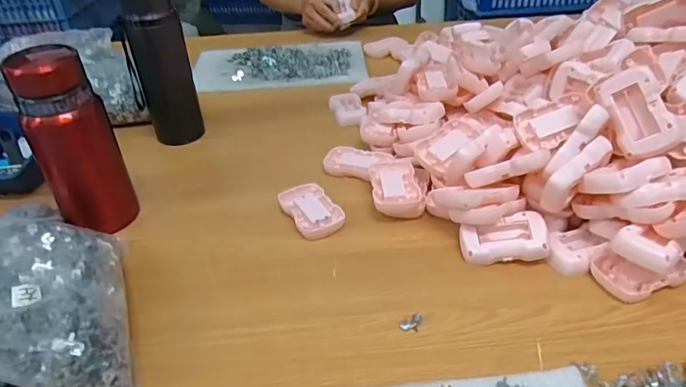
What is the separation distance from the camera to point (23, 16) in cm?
226.4

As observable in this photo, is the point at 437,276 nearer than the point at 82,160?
Yes

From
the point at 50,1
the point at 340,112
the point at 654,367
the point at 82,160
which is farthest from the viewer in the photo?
the point at 50,1

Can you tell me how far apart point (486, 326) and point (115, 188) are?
452 mm

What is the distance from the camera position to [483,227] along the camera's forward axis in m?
0.539

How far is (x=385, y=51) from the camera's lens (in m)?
1.039

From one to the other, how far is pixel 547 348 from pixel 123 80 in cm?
73.5

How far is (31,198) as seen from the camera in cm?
69.9

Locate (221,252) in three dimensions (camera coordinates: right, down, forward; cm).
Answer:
(-13.6, 6.5, 55.6)

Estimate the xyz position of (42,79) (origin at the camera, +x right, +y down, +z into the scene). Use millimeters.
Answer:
(-308, -117, 510)

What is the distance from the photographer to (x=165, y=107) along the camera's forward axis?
0.749 meters

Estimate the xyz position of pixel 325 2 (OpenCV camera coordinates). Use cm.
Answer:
(-4.0, -43.7, 114.0)

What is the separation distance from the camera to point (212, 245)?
565 millimetres

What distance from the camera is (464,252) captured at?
52.6 centimetres

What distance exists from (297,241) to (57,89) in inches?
11.81

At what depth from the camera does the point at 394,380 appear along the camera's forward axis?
42.1cm

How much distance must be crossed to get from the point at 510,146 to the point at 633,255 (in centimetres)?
17.2

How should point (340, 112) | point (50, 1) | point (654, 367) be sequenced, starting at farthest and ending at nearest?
point (50, 1) → point (340, 112) → point (654, 367)

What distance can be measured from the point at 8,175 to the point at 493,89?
65.1cm

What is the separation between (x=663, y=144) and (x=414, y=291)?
287mm

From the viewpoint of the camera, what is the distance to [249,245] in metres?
0.564

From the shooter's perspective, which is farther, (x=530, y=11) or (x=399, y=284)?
(x=530, y=11)
